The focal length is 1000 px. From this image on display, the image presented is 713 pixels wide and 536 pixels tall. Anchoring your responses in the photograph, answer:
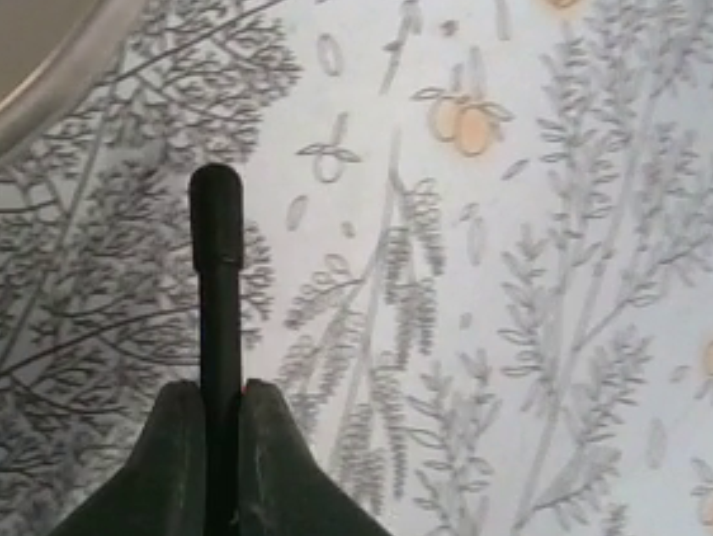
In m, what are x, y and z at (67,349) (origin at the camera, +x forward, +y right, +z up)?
(0.152, -0.045, -0.013)

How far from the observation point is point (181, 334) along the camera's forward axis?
0.540 ft

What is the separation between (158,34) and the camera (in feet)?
0.525

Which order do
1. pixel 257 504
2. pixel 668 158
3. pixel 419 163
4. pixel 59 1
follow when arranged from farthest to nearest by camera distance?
pixel 668 158
pixel 419 163
pixel 59 1
pixel 257 504

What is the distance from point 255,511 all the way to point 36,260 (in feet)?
0.237

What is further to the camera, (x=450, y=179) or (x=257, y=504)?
(x=450, y=179)

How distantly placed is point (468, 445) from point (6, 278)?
0.336 ft

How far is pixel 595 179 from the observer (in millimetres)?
227

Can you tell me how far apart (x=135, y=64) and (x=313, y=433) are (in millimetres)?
73

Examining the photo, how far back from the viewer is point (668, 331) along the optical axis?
24.5 centimetres

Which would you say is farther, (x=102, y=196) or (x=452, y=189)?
(x=452, y=189)

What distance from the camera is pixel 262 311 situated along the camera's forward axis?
17.4 centimetres

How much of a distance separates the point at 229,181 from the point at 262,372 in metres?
0.045

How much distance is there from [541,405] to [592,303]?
26mm

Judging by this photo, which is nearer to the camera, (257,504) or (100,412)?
(257,504)

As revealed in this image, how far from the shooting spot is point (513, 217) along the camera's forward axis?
0.695 feet

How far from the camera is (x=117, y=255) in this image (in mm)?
157

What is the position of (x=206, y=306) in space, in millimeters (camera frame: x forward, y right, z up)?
(139, -21, -5)

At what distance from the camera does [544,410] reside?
0.220 meters

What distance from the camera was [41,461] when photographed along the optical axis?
150 millimetres

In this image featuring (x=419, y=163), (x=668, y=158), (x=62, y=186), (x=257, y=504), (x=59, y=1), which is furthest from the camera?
(x=668, y=158)

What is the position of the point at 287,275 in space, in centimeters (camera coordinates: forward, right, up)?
(17.7, -1.2, -0.1)

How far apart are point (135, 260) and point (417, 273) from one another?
0.198ft
